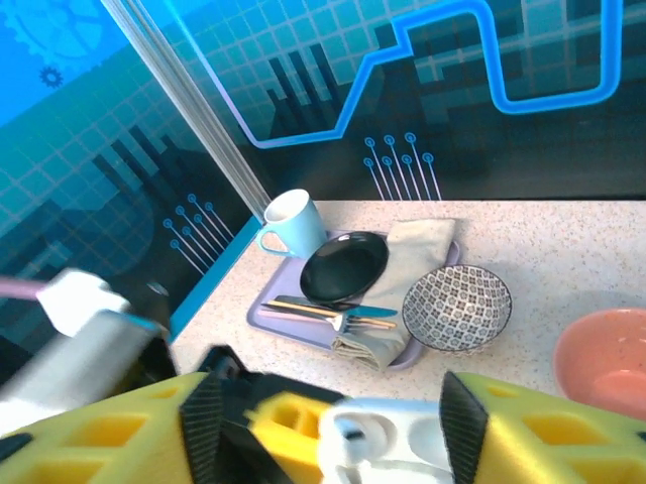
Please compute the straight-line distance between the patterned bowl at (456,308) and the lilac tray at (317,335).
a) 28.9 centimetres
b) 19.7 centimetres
b) 19.7 centimetres
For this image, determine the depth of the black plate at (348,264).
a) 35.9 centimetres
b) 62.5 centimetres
b) 62.5 centimetres
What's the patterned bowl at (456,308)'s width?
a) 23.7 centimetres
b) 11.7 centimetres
b) 11.7 centimetres
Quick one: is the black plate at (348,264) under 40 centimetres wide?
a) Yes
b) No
a) Yes
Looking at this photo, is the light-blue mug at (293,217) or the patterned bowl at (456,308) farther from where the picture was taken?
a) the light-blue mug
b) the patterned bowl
a) the light-blue mug
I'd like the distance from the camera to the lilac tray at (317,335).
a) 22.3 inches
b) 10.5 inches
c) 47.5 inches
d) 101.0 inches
a) 22.3 inches
